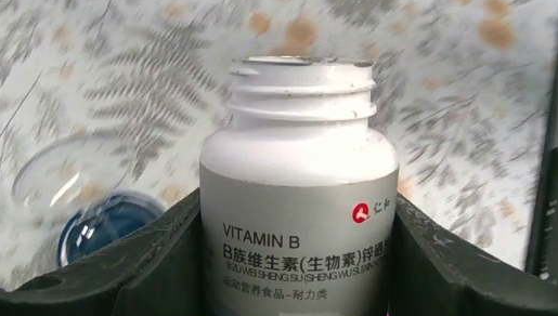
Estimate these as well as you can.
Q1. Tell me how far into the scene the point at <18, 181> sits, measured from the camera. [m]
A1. 0.345

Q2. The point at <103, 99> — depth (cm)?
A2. 38.1

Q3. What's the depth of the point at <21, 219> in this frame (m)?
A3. 0.334

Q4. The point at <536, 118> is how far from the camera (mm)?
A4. 419

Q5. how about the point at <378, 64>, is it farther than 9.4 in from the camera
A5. yes

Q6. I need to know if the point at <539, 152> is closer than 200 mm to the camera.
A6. no

